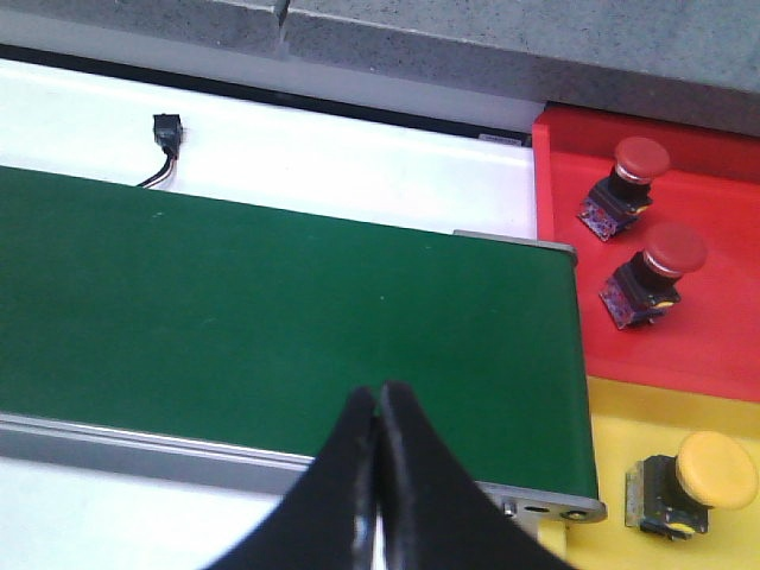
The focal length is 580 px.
Prompt: To spot the red tray at (701, 349) near the end of an edge-to-edge sweep of the photo, should the sweep begin at the left or right edge?
Response: left

Prompt: Which of right or left would make the claim 'the yellow button at (716, 472) isn't on the gripper's ___' the truth, judging by the camera view?
Response: left

Prompt: Suppose a robot must pull the red button at (639, 154), not push it, so it ends up further off-centre in the image. Which side of the red button at (639, 154) should the gripper hold, right or left?
Response: right

